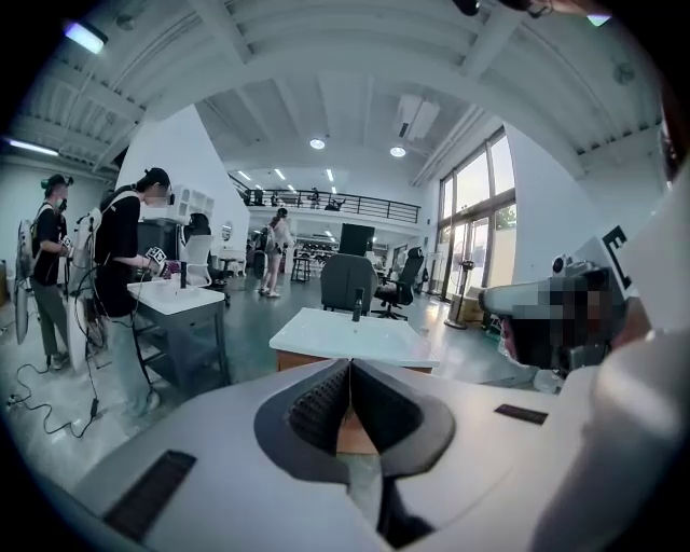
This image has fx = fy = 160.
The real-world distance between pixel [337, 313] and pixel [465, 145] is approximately 5.69m.
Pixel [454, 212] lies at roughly 4.35m from the camera.
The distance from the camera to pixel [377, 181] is 6.26m.
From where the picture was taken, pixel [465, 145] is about 3.22m away.
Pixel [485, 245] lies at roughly 3.08m from the camera.
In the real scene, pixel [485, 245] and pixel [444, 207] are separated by 2.70m, point to point.
